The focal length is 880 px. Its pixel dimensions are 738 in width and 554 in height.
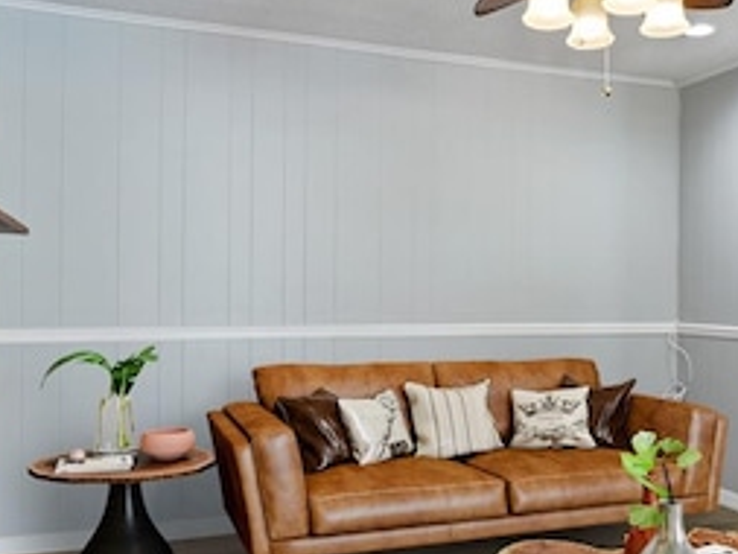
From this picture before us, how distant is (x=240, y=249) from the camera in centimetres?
451

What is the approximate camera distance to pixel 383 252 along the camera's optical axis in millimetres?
4676

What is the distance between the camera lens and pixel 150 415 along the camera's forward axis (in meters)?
4.40

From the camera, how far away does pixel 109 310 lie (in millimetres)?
4370

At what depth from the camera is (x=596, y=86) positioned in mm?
4989

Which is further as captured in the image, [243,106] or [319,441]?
[243,106]

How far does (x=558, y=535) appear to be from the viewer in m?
3.94

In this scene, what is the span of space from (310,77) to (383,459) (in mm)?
1994

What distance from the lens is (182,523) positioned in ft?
14.4

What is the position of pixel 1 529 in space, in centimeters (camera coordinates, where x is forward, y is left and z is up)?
(421, 158, -112)

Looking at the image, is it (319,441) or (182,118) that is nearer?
(319,441)

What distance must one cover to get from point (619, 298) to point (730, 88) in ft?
4.42

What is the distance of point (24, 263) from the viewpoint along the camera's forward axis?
4.30 metres

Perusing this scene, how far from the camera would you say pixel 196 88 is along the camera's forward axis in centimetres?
446

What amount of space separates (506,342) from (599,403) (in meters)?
0.89

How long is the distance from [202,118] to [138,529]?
1952 mm

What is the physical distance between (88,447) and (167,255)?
947 millimetres

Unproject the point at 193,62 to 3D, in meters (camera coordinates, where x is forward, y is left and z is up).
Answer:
(4.46, 0.80, 1.02)

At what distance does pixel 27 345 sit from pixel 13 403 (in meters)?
0.26

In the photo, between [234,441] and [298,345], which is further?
[298,345]

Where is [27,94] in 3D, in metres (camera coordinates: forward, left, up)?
(4.29, 1.48, 0.81)
